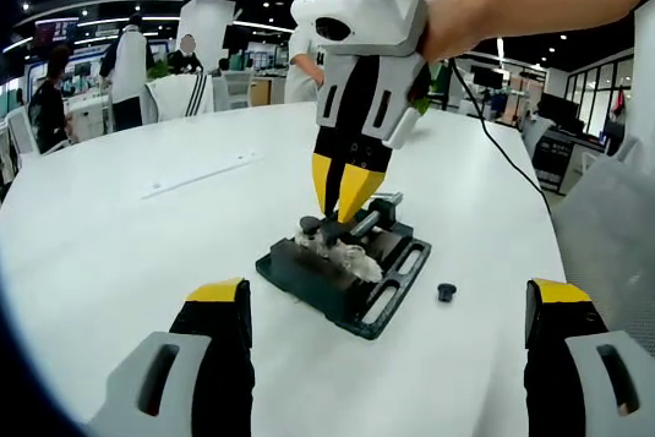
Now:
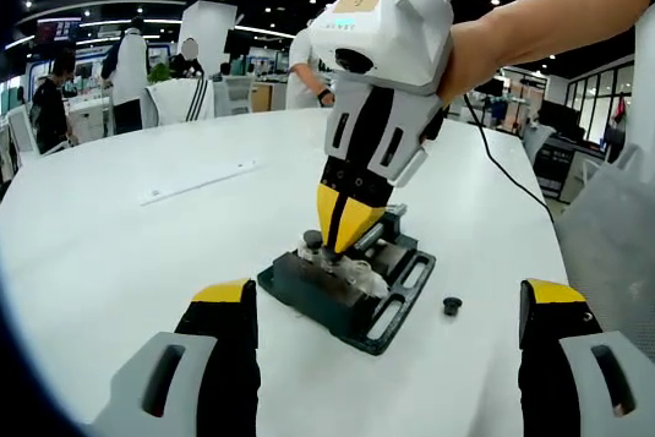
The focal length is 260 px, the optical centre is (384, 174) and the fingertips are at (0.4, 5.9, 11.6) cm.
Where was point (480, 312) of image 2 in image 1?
[476, 299]
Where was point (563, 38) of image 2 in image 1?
[552, 18]
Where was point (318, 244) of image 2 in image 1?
[315, 230]
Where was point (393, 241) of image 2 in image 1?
[388, 229]
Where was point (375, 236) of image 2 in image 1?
[370, 224]
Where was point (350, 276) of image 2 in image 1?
[345, 260]
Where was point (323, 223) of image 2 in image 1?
[319, 190]
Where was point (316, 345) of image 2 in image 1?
[312, 330]
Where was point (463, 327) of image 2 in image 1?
[459, 313]
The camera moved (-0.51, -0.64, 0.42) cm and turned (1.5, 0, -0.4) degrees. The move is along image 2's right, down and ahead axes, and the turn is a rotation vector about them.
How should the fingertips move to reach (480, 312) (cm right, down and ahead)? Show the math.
Match in image 1: (476, 299)
Lens distortion: too large to triangulate
Depth ≈ 23.0 cm
Right of the camera ≈ 10.1 cm
Down from the camera ≈ 14.5 cm
Offset = (right, down, depth) − fingertips = (10.1, 14.5, 23.0) − (0.4, 5.9, 11.6) = (9.7, 8.6, 11.4) cm
Between the fingers? no
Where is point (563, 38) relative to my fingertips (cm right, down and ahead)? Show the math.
Match in image 1: (552, 18)
Lens distortion: significant, but it mostly cancels in the depth
Without the rotation = (552, 18) rotated by (-1.5, 0, 0.4) degrees = (551, 28)
Shift in x = 551 − 563 = -12 px
Pixels from centre = 551 − 384 = 167 px
Depth = (focal length × move right − pixels from centre × move ahead) ÷ shift = (260 × (-0.51) − 167 × 0.42) ÷ (-12) = (-132.6 − 70.14) ÷ (-12) = -202.74 ÷ (-12) = 16.9 cm
Right of the camera ≈ 16.2 cm
Down from the camera ≈ -12.3 cm
Offset = (right, down, depth) − fingertips = (16.2, -12.3, 16.9) − (0.4, 5.9, 11.6) = (15.8, -18.2, 5.3) cm
Between the fingers? no
